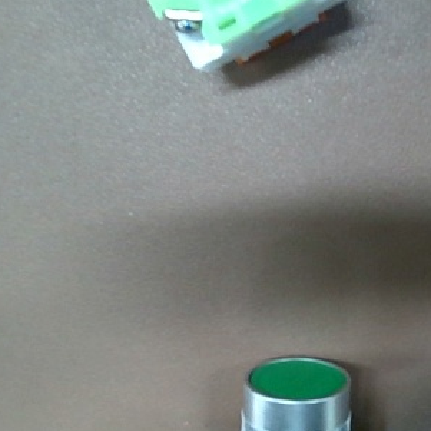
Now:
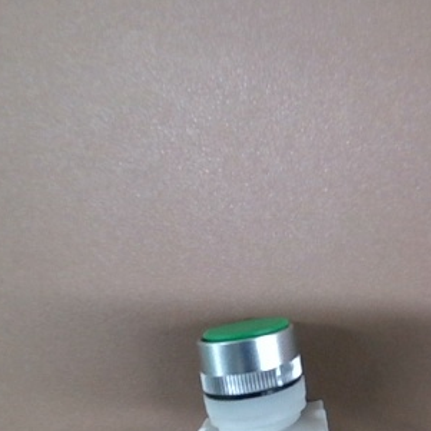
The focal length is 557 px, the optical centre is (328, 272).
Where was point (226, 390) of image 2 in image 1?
moved
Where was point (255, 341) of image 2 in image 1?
moved
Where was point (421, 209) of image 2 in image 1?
out of view
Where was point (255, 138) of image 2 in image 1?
out of view
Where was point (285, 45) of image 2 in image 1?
out of view
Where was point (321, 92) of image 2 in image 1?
out of view
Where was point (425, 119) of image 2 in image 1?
out of view
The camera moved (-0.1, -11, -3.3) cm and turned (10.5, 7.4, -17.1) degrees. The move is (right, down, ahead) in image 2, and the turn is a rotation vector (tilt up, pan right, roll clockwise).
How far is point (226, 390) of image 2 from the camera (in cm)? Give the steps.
In image 1: it moved, so can't triangulate
Depth by eye ≈ 14.4 cm
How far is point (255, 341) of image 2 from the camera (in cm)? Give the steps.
In image 1: it moved, so can't triangulate
Depth by eye ≈ 14.2 cm
